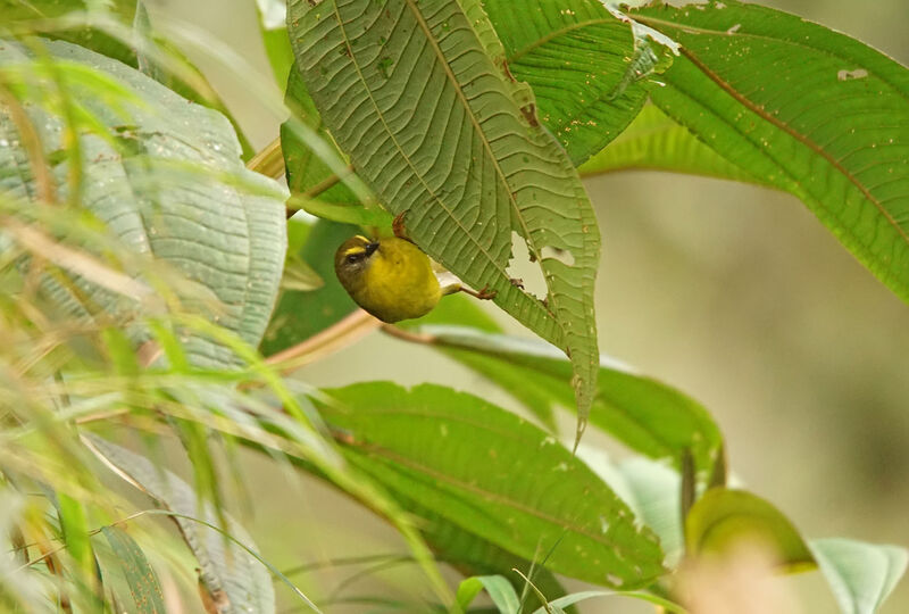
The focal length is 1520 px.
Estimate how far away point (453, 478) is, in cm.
67.0
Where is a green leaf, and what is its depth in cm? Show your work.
Pixel: (494, 478)
Edges: (327, 392), (661, 566)
Span in the image = sqrt((661 - 327)**2 + (566 - 392)**2) = 377 px
Actual span ~ 16.5 cm
Distance = focal length * actual span / span in the image = 1520 * 16.5 / 377 = 66.5 cm
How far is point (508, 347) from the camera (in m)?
0.745
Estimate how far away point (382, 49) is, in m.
0.446
